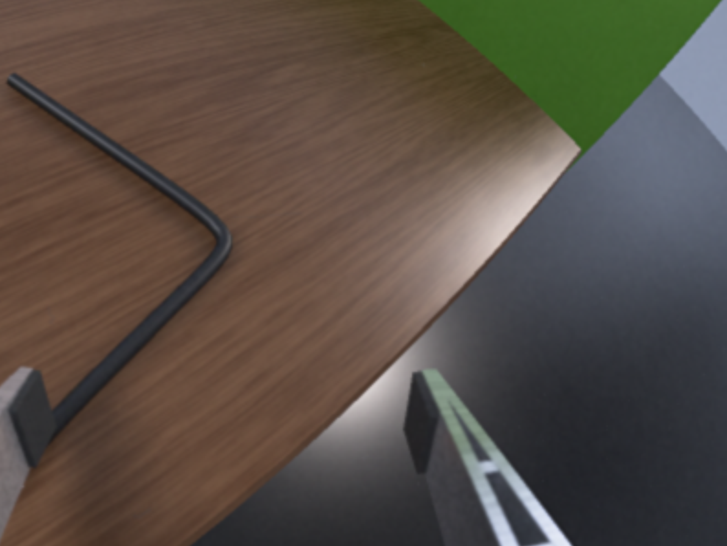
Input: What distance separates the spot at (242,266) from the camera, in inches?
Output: Maybe 6.0 inches.
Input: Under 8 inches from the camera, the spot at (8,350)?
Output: yes
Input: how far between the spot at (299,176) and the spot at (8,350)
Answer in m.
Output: ~0.113 meters
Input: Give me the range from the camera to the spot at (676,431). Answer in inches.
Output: About 50.2 inches.
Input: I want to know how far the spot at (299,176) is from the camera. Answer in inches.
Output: Looks like 7.2 inches.
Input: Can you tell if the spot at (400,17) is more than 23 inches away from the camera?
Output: no
